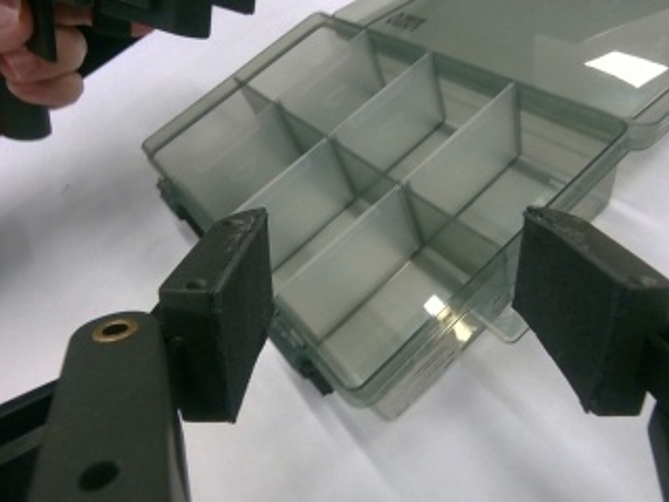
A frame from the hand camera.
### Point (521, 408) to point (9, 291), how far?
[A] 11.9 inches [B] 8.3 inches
[A]

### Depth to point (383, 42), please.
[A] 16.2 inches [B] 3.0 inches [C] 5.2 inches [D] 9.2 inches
[D]

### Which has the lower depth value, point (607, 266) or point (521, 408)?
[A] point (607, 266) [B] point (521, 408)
[A]

